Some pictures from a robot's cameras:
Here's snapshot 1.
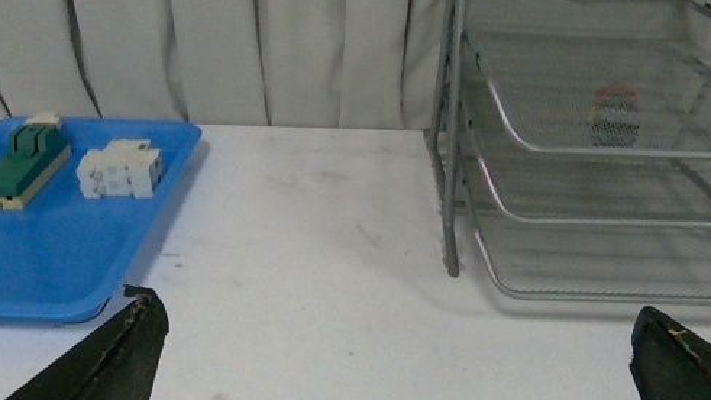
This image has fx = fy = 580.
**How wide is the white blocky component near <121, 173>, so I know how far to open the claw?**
3 in.

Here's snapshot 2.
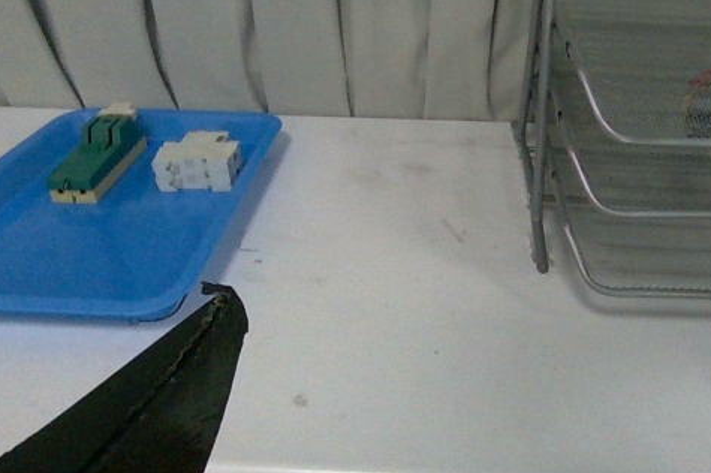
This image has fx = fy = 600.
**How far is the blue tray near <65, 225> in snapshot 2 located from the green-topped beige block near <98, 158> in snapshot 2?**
3 in.

